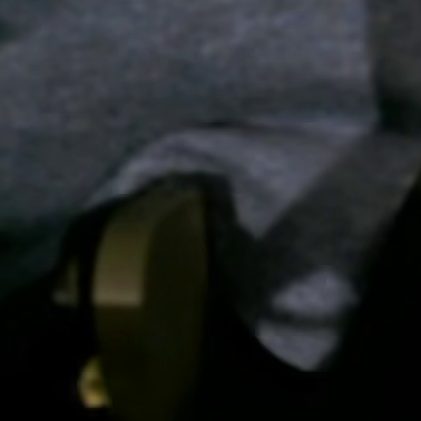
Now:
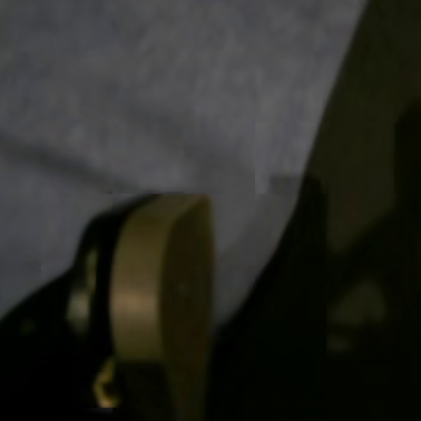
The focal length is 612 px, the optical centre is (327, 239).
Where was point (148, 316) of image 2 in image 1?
on the gripper
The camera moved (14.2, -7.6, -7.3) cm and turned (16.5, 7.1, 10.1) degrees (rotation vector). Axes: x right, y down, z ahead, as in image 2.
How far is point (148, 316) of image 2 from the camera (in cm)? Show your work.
In image 1: it moves with the camera, so can't triangulate
Depth by eye ≈ 7.8 cm
